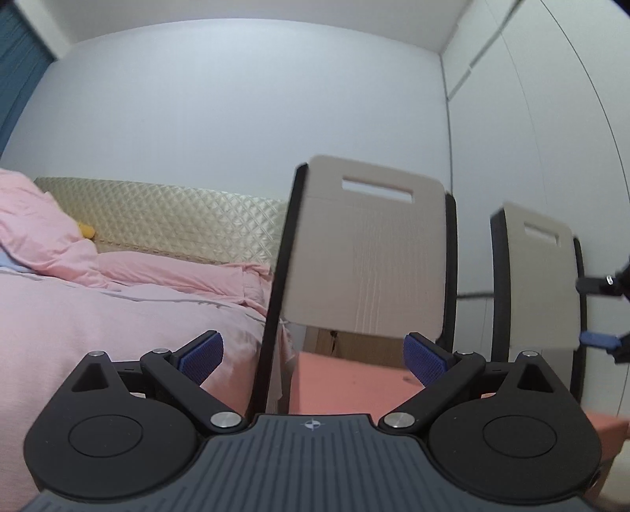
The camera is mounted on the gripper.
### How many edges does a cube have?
A cube has 12 edges.

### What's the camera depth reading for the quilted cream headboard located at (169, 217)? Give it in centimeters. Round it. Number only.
123

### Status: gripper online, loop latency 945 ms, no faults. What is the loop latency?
945 ms

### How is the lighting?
Soft and fairly even

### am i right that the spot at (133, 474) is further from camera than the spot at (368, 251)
no

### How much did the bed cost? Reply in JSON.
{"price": null, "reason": "can't tell from the photo"}

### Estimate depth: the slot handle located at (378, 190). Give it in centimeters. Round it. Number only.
57

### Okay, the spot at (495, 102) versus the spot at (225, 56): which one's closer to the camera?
spot at (495, 102)

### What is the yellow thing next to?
The pink bedding

